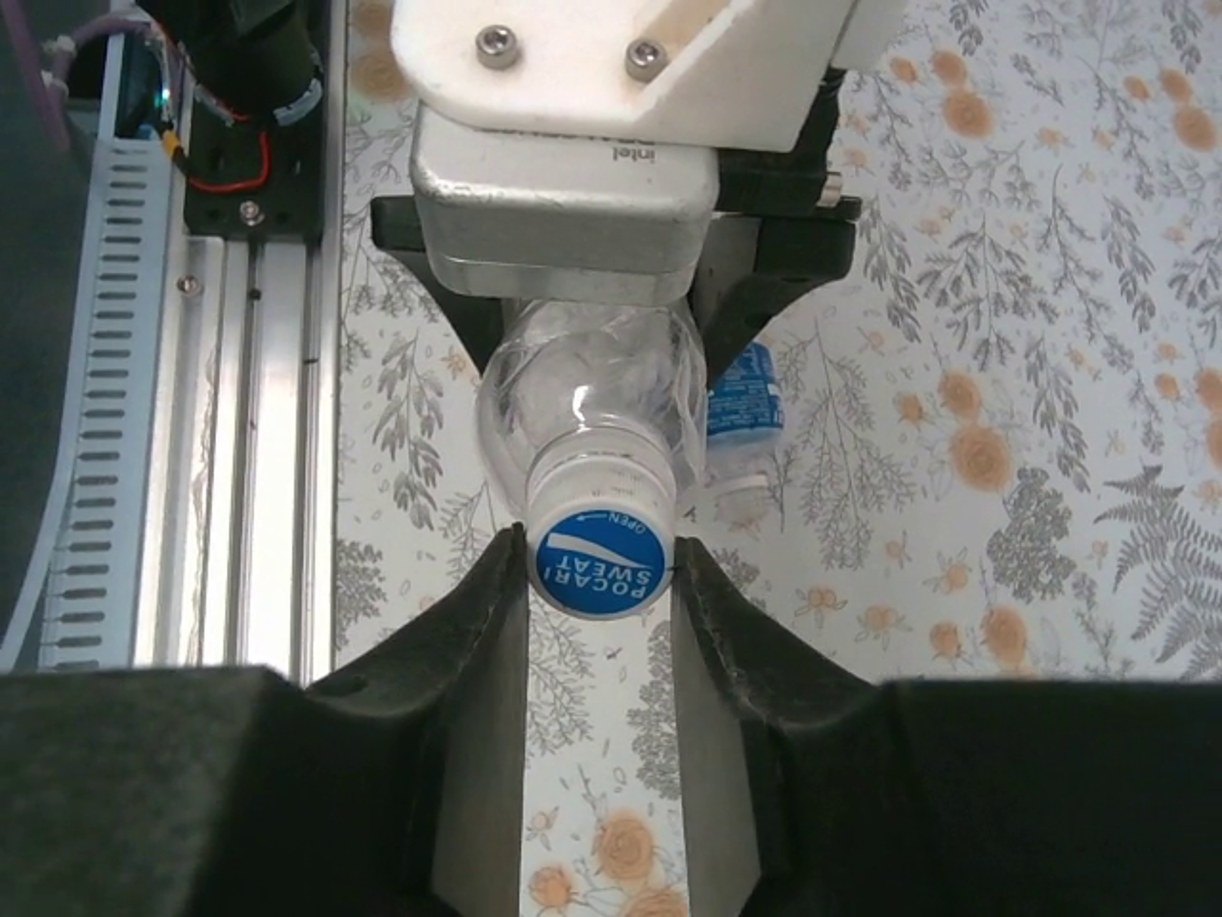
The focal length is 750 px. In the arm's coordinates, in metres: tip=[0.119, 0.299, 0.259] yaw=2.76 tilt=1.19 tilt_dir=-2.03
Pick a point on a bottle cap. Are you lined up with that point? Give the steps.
Bottle cap: pixel (596, 560)
Where the gripper would land if it went straight down: (605, 552)
Error right in the picture ≈ -0.004 m
Error up in the picture ≈ -0.005 m
Picture right, in the arm's axes = (cos(yaw), sin(yaw)) = (cos(2.76), sin(2.76)) = (-0.928, 0.372)
Picture up, in the arm's axes = (-sin(yaw), cos(yaw)) = (-0.372, -0.928)
Move = error right × picture right + error up × picture up = -0.004 × (-0.928, 0.372) + (-0.005) × (-0.372, -0.928) = (0.006, 0.003) m
Goal = tip + move = (0.119, 0.299) + (0.006, 0.003) = (0.125, 0.302) m
Distance to move = √(0.006² + 0.003²) = 0.007 m
Lined up (within 0.02 m)? 0.007 < 0.02, so yes
